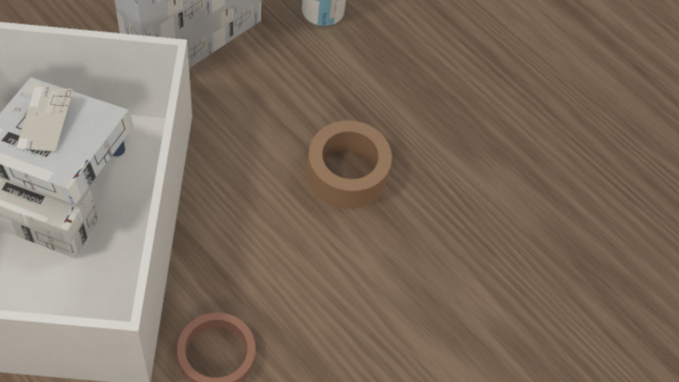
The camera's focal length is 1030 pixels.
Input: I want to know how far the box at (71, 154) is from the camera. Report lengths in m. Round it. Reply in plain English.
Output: I'd say 1.3 m.
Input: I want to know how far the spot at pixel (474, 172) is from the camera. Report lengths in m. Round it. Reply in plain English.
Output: I'd say 1.4 m.
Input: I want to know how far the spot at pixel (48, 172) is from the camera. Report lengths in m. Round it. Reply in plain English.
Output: I'd say 1.2 m.
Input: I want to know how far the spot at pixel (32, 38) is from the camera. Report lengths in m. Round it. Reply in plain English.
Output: I'd say 1.3 m.
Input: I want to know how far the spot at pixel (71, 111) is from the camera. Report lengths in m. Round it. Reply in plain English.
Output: I'd say 1.3 m.
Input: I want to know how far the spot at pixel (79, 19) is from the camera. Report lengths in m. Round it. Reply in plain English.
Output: I'd say 1.5 m.
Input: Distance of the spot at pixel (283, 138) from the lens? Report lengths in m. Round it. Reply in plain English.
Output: I'd estimate 1.4 m.
